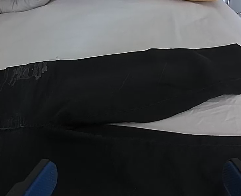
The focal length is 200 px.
Straight-line distance, the jeans located at (155, 186) to pixel (84, 88): 25 cm.
The jeans located at (155, 186) sits 25 cm from the camera.
Looking through the camera, pixel (204, 80) is about 41 cm away.
The estimated depth of pixel (192, 194) from the camera is 24 cm.
The distance from the camera to pixel (66, 102) is 39 cm.
Pixel (68, 12) sits 90 cm from the camera.
Along the camera's viewing axis, pixel (44, 146) is 31 cm out.
